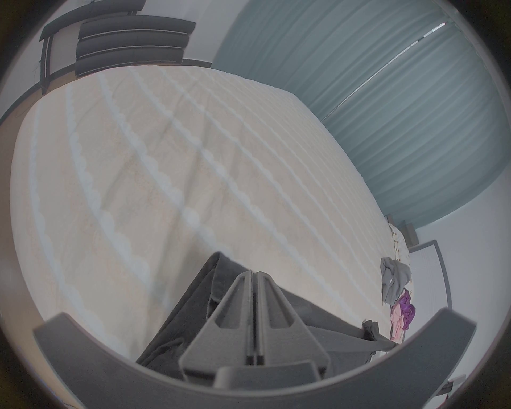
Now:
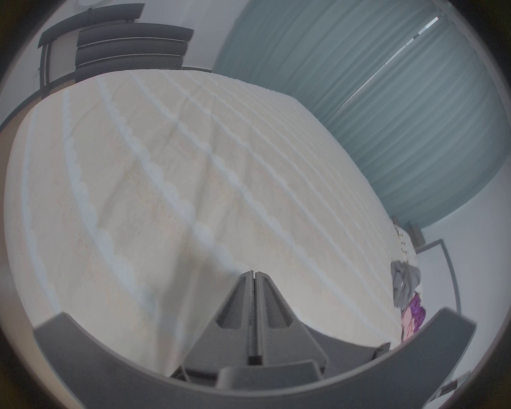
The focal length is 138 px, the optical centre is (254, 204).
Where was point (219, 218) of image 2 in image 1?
[205, 204]
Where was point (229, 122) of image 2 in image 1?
[221, 118]
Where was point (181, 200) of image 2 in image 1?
[173, 188]
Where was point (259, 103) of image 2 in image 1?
[254, 99]
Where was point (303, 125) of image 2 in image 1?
[298, 121]
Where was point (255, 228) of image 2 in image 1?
[237, 215]
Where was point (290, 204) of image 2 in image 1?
[274, 195]
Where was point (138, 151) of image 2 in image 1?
[137, 145]
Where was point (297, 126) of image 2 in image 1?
[291, 122]
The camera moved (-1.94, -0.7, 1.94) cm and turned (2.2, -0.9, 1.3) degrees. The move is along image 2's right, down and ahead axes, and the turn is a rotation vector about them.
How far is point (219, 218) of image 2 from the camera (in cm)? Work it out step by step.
Match in image 1: (205, 204)
Lens distortion: small
Corrected for the turn = (205, 204) rotated by (-2.2, 0.9, -1.3) degrees = (207, 210)
Disparity in x = 207 - 219 = -12 px
Pixels from centre = 207 - 254 = -47 px
Depth = (focal length × move right - pixels from centre × move ahead) / disparity = (138 × (-1.94) - (-47) × 1.94) / (-12) = (-267.72 - (-91.18)) / (-12) = -176.54 / (-12) = 14.7 cm
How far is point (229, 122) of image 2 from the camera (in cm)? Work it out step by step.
Match in image 1: (221, 118)
Lens distortion: too large to triangulate
Estimated depth ≈ 23.8 cm
